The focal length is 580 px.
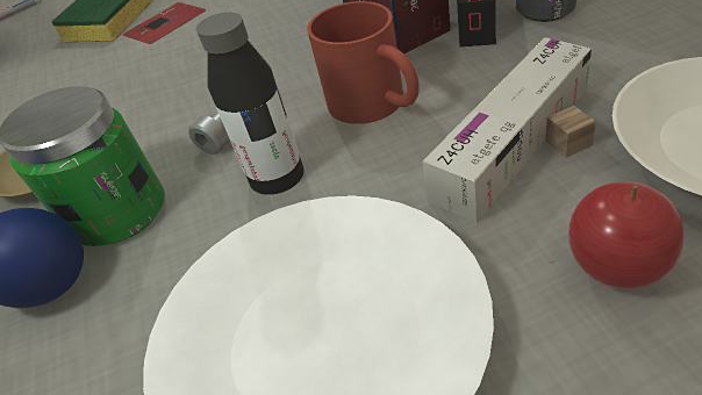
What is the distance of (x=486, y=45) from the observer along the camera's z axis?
55.9 centimetres

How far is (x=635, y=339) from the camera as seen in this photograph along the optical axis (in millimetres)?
313

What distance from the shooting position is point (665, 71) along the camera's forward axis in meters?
0.45

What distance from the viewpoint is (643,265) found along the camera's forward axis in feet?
0.99

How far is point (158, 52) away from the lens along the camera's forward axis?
0.66 meters

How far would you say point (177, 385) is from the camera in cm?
33.5

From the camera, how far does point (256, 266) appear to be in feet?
1.30

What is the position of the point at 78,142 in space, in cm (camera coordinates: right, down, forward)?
(-17.5, -3.5, 39.3)

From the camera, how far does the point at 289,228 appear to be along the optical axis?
1.334 ft

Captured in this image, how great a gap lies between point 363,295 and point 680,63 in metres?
0.32

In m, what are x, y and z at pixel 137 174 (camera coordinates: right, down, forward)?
(-0.153, -0.016, 0.436)

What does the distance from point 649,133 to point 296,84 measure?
321 millimetres

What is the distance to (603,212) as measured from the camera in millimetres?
312

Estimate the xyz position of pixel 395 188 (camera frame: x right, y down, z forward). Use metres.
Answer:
(0.035, -0.006, 0.439)
